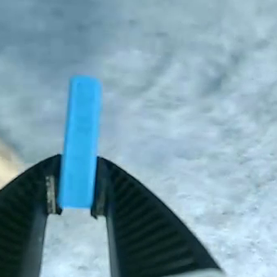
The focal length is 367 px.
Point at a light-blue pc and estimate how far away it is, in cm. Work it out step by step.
Position in the image: (81, 111)
Edges: (74, 207), (87, 76)
Apparent span = √((87 − 74)² + (207 − 76)²) = 132 px
Physical span ≈ 3.8 cm
Depth = focal length × physical span ÷ apparent span = 367 × 3.8 ÷ 132 = 10.6 cm
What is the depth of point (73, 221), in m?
0.19
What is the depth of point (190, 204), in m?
0.17
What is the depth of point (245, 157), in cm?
15.4
